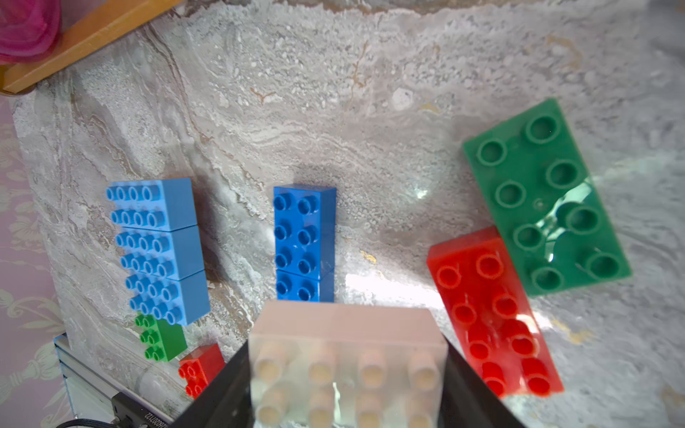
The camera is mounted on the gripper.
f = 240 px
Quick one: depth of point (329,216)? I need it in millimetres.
around 140 millimetres

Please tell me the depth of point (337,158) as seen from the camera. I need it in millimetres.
around 141 millimetres

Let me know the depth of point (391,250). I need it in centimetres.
around 13.6 centimetres

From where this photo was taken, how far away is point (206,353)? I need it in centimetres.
around 21.3 centimetres

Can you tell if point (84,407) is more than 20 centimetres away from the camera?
yes

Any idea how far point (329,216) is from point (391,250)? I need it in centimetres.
around 3.9 centimetres

